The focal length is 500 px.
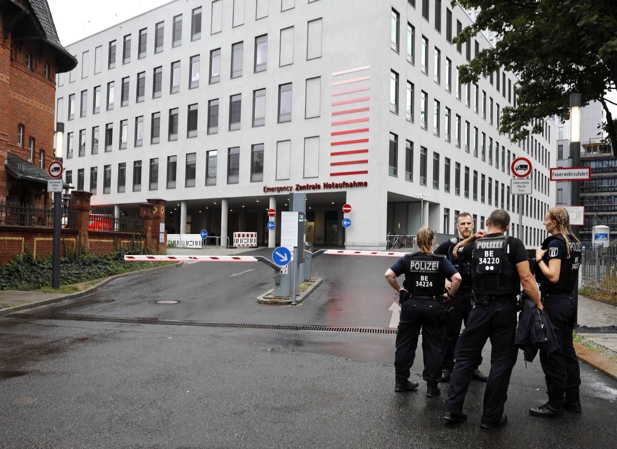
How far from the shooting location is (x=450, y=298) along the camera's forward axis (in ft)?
17.8

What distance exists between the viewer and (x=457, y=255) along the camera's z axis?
530cm

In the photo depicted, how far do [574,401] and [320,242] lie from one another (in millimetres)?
41328

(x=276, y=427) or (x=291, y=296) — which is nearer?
(x=276, y=427)

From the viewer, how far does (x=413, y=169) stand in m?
35.5

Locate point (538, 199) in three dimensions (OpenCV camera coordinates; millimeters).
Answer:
(30385, -3293, 65625)

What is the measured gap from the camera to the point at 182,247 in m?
34.9

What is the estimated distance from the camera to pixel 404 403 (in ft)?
15.6

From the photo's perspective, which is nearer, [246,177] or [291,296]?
[291,296]

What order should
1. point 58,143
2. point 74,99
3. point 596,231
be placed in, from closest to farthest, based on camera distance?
1. point 58,143
2. point 596,231
3. point 74,99

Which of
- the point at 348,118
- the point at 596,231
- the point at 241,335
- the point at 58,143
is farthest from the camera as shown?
the point at 348,118

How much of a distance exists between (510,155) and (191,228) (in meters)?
35.8

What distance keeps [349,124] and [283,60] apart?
7381mm

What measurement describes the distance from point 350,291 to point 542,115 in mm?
8861

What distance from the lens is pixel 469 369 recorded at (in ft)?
14.3

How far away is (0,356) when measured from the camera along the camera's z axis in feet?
21.2

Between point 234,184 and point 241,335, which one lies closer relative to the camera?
point 241,335

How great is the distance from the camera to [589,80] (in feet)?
48.5

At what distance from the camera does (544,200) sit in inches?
2709

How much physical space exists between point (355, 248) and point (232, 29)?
20025 mm

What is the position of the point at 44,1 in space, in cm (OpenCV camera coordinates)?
(-1393, -1178, 2627)

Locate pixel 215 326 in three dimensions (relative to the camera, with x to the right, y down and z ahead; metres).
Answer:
(-1.66, 1.84, 8.91)

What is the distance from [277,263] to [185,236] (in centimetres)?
2502
